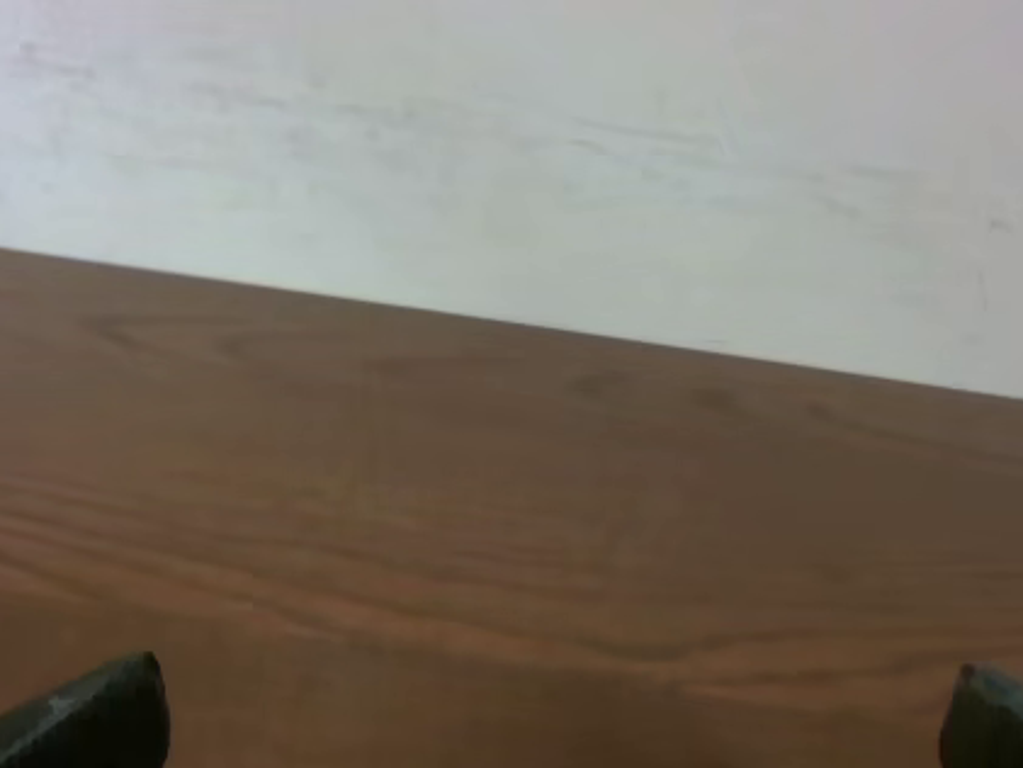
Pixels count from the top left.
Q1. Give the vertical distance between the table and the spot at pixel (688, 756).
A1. 0 centimetres

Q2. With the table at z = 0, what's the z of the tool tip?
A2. 17 centimetres

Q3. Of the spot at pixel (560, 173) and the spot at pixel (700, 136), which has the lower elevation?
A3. The spot at pixel (560, 173)

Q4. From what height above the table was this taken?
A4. 25 centimetres

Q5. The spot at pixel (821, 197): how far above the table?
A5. 13 centimetres

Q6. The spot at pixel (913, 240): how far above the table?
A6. 11 centimetres

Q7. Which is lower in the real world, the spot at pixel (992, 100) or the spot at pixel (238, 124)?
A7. The spot at pixel (238, 124)

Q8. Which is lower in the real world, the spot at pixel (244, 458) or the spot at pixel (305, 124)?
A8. The spot at pixel (244, 458)

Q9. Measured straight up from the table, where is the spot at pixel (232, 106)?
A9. 13 centimetres

